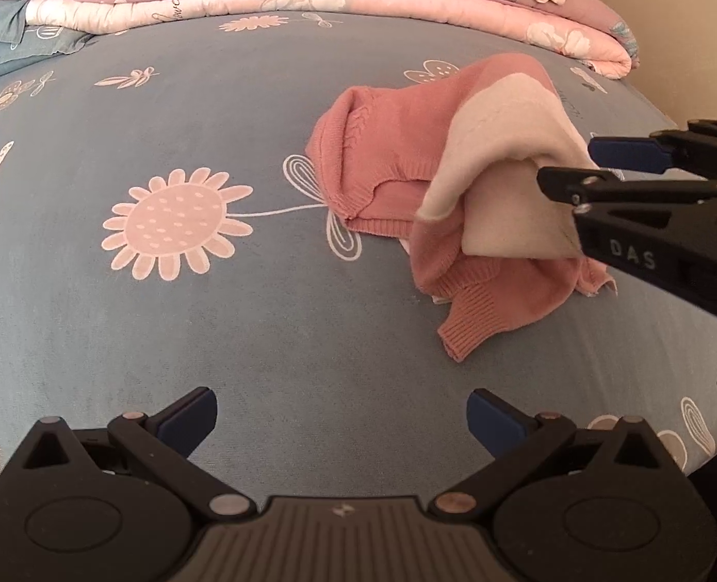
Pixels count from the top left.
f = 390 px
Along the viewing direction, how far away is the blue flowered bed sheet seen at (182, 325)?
26.5 cm, roughly.
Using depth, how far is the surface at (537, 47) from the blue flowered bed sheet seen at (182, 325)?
~102.9 cm
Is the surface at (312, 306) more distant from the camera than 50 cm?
No
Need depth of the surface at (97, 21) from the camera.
61.5 cm.
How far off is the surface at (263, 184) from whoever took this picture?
35.2 cm, roughly.
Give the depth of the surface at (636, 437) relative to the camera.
It's 7.3 cm away.
